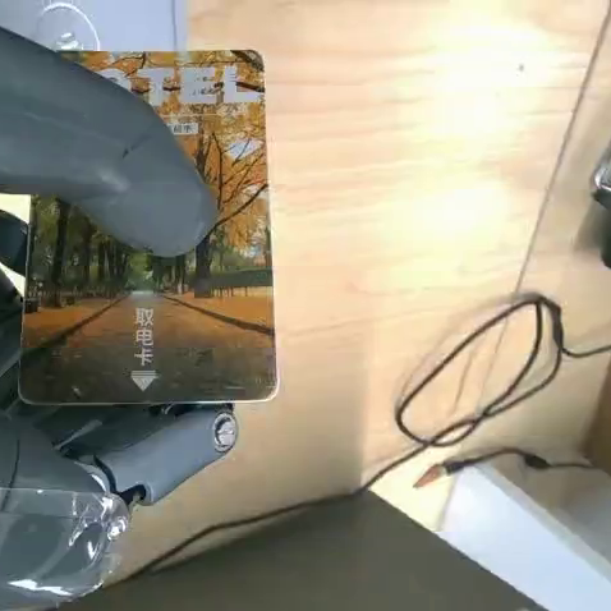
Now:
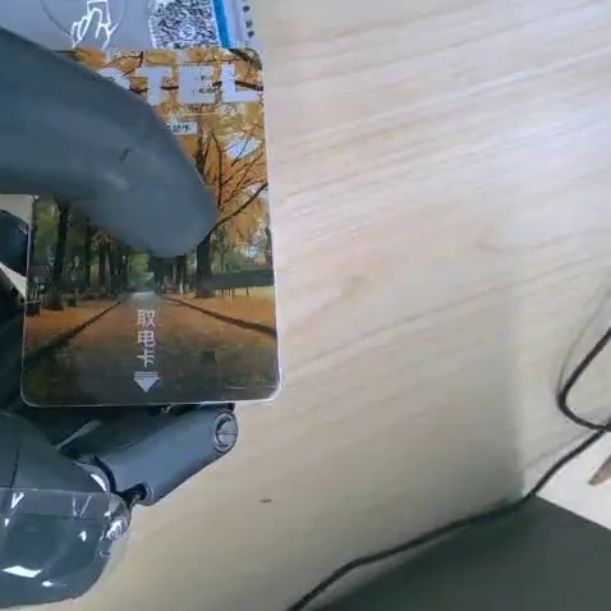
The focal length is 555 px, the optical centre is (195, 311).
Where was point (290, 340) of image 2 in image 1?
hidden
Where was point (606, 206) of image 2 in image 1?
[449, 270]
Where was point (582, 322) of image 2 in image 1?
[420, 357]
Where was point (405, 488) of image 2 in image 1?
[264, 471]
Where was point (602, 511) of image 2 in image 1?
[421, 511]
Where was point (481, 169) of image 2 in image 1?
[356, 228]
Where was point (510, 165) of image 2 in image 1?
[379, 228]
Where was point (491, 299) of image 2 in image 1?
[352, 329]
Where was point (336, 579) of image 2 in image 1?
[197, 539]
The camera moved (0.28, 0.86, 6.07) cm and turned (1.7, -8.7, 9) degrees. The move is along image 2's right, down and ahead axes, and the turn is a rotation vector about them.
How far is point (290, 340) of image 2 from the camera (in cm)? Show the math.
In image 1: hidden, so can't triangulate
Depth by eye: about 27.7 cm
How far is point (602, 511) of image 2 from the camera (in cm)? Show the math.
In image 1: (421, 511)
Lens distortion: too large to triangulate
Depth by eye: about 47.4 cm
